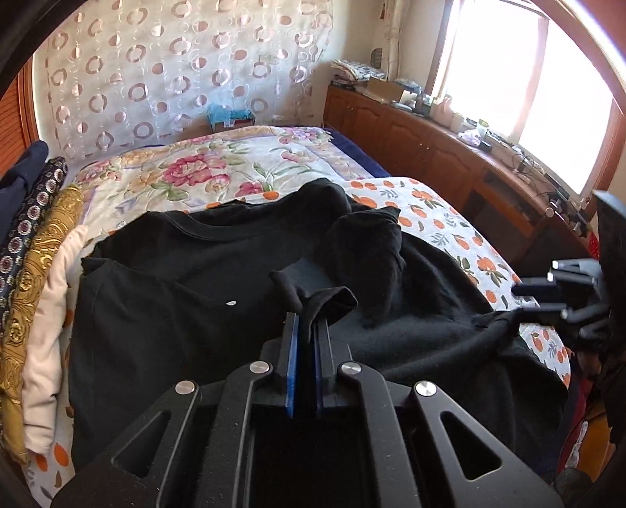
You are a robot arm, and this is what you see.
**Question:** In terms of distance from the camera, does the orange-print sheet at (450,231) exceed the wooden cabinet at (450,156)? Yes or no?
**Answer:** No.

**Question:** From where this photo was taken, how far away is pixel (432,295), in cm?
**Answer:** About 20.0 centimeters.

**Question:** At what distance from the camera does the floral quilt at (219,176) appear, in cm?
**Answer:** About 76.7 centimeters.

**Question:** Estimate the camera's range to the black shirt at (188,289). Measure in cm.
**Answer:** About 17.7 centimeters.

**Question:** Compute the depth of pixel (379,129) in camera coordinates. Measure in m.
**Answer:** About 1.394 meters.

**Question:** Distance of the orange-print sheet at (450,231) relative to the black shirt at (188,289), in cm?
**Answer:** About 33.3 centimeters.

